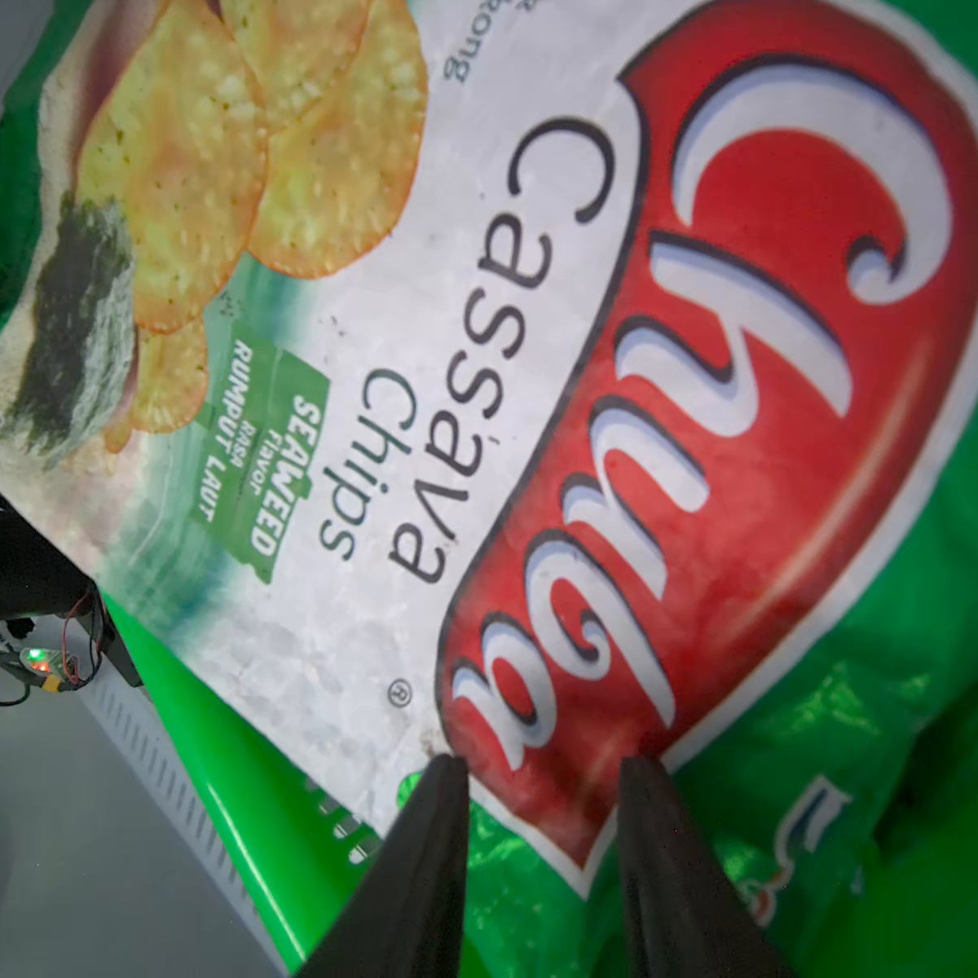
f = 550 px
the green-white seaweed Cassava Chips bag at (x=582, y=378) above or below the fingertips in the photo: above
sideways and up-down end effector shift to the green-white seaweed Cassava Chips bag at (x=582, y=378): 0.008 metres right, 0.059 metres up
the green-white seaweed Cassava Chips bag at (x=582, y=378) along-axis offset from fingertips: 0.031 metres
